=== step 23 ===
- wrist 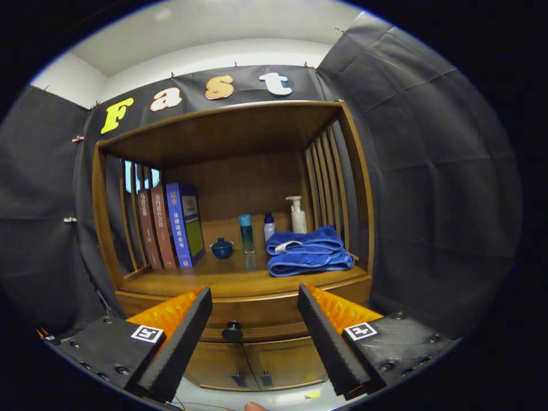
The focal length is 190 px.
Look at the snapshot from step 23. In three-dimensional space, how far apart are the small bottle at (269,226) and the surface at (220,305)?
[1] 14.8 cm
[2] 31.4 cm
[2] 31.4 cm
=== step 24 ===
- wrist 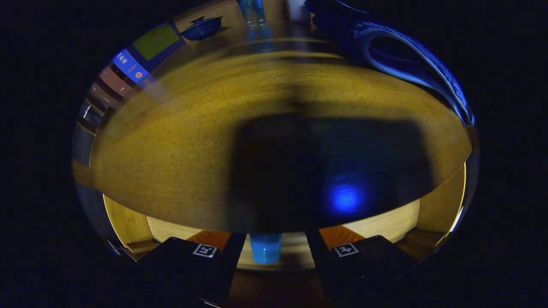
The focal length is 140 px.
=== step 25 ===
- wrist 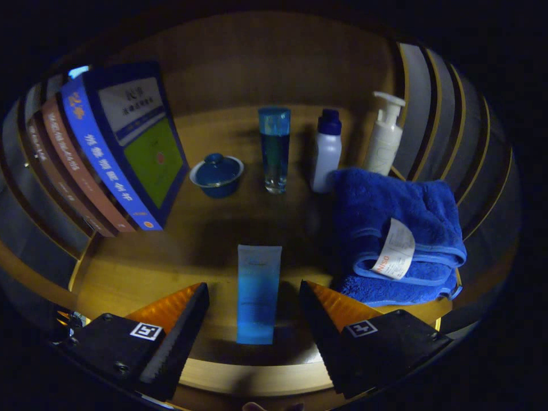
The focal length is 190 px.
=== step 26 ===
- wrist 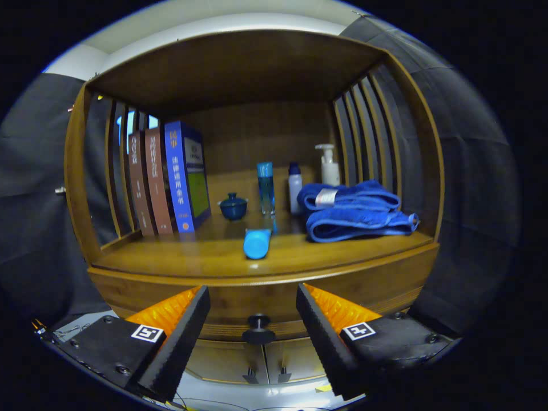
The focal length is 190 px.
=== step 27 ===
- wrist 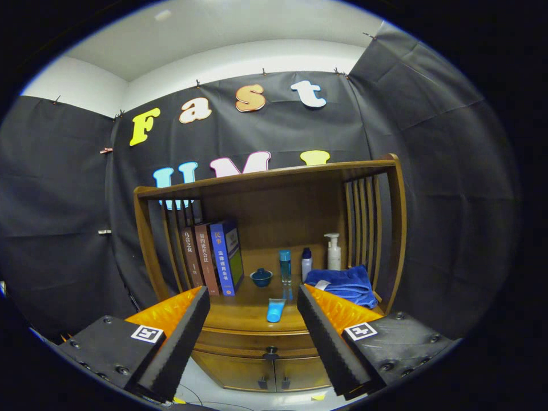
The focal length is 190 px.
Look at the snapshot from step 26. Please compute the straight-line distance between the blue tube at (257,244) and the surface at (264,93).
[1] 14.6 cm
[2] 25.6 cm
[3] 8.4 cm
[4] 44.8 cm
[4] 44.8 cm
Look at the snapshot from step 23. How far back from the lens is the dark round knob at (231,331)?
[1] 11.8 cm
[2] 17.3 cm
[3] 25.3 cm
[3] 25.3 cm
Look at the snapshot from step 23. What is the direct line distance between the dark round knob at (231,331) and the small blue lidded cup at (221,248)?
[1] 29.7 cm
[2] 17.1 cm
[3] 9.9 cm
[1] 29.7 cm
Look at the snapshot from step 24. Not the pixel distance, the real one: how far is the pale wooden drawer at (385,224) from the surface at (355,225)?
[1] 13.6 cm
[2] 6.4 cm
[2] 6.4 cm
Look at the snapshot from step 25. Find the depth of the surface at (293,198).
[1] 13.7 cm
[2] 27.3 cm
[2] 27.3 cm
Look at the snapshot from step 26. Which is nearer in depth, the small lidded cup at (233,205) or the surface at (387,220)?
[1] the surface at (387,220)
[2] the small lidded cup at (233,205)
[1] the surface at (387,220)
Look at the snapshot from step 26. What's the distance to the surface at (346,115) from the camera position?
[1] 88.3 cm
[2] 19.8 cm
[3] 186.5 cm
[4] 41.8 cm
[4] 41.8 cm
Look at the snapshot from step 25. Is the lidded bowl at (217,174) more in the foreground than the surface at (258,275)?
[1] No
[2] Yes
[1] No
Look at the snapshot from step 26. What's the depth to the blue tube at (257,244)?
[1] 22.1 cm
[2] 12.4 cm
[1] 22.1 cm
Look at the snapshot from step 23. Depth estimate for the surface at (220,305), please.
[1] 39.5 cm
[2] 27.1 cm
[2] 27.1 cm
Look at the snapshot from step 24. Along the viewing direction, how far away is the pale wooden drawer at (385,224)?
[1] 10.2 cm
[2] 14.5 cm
[2] 14.5 cm
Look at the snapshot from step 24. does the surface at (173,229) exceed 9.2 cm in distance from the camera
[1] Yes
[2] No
[1] Yes
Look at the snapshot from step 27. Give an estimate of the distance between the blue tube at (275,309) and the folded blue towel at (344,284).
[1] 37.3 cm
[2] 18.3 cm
[2] 18.3 cm
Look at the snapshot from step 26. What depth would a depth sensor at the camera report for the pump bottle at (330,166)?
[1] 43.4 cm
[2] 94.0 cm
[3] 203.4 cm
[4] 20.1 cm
[1] 43.4 cm
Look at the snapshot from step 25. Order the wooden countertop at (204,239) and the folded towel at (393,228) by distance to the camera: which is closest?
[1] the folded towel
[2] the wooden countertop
[1] the folded towel
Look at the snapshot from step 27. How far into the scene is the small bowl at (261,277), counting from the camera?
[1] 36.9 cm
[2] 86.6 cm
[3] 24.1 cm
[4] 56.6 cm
[4] 56.6 cm
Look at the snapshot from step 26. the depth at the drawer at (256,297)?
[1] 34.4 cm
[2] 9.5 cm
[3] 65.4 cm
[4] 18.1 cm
[4] 18.1 cm
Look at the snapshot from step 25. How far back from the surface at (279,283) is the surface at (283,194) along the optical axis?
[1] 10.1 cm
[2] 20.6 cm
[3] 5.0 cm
[1] 10.1 cm
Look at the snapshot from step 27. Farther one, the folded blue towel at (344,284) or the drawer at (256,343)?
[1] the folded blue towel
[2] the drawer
[1] the folded blue towel
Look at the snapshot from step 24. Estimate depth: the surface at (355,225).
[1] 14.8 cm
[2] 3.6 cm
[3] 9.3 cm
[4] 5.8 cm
[1] 14.8 cm
